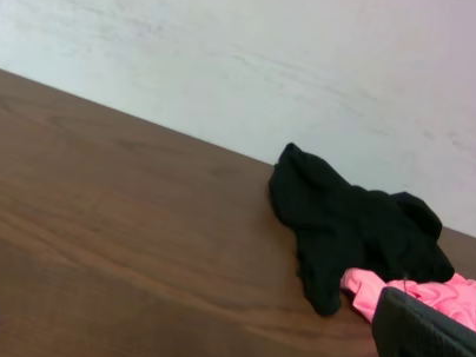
Relative to where the hand is now, is the pink cloth at (462, 297) left or right?
a. left
b. right
b

Along the approach direction, how far must the gripper still advance to reach the pink cloth at (462, 297)?
a. 65.7 cm
b. 24.5 cm
c. 107.7 cm
d. 40.1 cm
b

